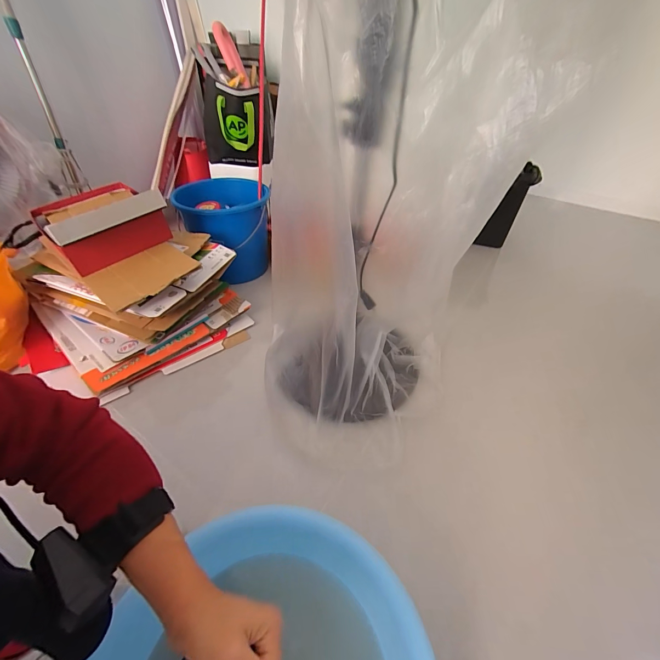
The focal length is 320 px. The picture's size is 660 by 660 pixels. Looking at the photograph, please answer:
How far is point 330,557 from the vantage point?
0.449 metres

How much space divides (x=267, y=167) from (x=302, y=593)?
1168mm

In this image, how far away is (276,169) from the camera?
111.1 cm

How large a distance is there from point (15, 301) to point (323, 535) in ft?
2.749

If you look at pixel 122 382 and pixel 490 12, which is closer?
pixel 490 12

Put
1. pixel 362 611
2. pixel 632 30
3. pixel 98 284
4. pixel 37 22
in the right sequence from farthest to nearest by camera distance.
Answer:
pixel 37 22
pixel 98 284
pixel 362 611
pixel 632 30

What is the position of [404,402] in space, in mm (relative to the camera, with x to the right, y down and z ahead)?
(166, 162, 709)

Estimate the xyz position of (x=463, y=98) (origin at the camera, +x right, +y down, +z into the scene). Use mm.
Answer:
(158, -274, 376)

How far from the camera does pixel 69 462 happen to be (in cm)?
27.0

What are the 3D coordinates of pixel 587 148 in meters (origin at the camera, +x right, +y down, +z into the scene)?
(1.270, -0.892, 1.564)

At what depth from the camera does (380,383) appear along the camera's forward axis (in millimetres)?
677

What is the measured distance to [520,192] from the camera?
113.1cm

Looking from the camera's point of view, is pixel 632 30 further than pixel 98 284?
No

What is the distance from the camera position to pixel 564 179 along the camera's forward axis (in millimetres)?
1688

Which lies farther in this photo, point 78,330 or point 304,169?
point 304,169

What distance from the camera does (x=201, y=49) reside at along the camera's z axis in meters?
1.056

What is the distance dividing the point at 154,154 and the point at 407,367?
1.322 m

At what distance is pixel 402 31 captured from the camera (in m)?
0.335

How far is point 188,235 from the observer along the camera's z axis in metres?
0.860

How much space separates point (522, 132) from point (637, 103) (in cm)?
167.9

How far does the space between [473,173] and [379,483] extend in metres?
0.540

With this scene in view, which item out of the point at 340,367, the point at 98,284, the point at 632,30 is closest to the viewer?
the point at 632,30

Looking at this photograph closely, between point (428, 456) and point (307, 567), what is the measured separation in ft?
1.052
